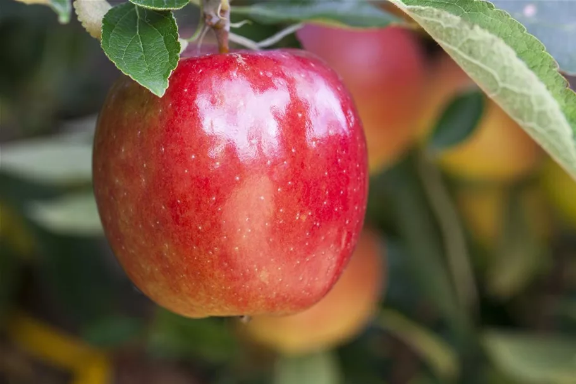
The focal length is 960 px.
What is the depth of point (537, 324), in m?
0.576
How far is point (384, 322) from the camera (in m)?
0.540
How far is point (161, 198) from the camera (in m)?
0.265
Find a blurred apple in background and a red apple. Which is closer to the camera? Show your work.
Blurred apple in background: pixel (376, 81), depth ≈ 42.0 cm
Red apple: pixel (233, 182), depth ≈ 26.3 cm
Comparison: 26.3 < 42.0
Closer: red apple
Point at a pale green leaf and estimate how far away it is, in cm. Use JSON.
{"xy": [67, 215], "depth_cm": 41.5}
